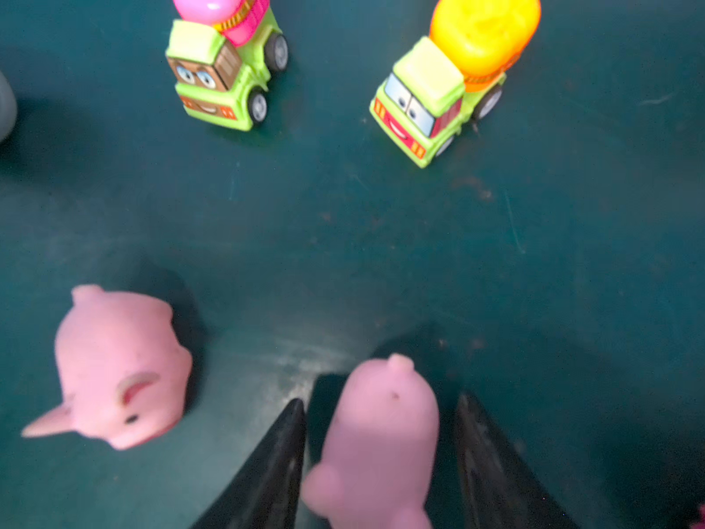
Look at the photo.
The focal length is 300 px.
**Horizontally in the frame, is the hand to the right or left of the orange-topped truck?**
left

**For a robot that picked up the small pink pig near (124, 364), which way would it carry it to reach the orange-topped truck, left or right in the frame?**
right

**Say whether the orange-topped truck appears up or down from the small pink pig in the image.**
up

